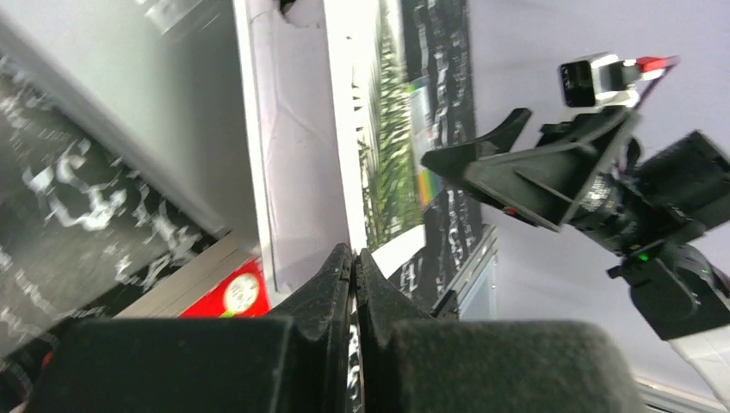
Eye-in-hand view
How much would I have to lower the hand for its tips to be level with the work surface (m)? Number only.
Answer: 0.137
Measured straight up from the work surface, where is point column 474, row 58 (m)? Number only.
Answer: 0.000
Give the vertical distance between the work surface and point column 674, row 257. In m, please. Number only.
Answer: 0.256
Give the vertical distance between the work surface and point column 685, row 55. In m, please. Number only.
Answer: 0.251
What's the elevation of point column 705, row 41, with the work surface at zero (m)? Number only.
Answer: 0.266
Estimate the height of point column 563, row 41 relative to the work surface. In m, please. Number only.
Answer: 0.118
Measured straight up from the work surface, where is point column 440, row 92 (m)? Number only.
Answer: 0.000
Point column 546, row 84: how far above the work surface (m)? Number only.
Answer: 0.098
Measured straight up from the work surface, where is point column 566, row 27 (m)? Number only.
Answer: 0.121
